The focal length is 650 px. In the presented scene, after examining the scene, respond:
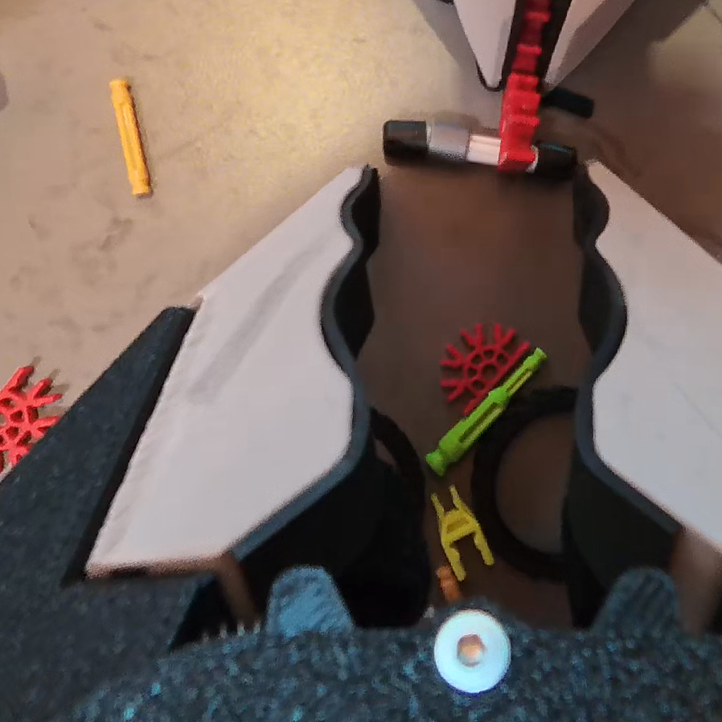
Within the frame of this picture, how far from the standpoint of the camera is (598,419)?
0.074 m

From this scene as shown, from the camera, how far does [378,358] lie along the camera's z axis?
157 millimetres

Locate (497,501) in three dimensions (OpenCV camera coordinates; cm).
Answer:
(3.4, 3.2, 16.1)

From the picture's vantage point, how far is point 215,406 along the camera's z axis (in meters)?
0.084

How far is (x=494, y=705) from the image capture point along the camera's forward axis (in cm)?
5.5

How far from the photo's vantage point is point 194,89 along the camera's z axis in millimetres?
149

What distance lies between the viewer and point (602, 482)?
6.9cm

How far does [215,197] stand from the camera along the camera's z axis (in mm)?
152

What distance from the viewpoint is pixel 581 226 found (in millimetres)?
120

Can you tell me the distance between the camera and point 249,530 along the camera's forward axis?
71mm
